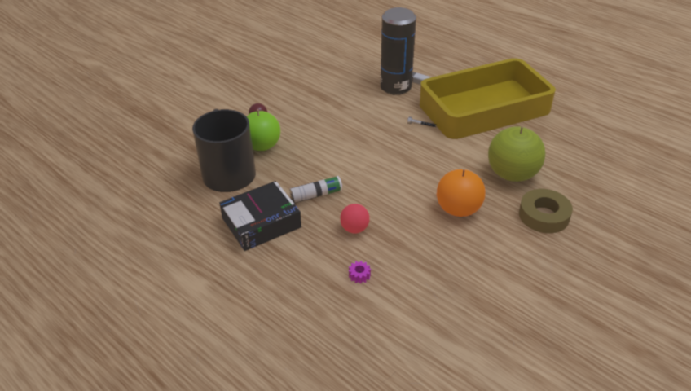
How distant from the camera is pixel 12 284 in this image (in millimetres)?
811

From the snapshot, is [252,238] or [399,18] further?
[399,18]

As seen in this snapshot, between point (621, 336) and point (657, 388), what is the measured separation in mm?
68

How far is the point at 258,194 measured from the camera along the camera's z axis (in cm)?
88.2

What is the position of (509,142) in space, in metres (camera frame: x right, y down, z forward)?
(0.221, -0.072, 0.899)

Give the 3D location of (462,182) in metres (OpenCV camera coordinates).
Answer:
(0.149, -0.017, 0.854)

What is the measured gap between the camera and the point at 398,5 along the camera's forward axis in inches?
52.94

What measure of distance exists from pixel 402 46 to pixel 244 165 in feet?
1.059

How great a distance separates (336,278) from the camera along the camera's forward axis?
0.811 meters

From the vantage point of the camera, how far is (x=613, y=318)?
0.763 metres

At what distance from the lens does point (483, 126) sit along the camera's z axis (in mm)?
1019

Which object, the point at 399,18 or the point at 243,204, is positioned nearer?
the point at 243,204

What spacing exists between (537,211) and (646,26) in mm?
616

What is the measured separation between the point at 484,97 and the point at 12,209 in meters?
0.726

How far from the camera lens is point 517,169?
89.8cm

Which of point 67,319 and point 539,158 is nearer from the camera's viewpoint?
point 67,319

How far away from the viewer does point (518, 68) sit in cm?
110.9
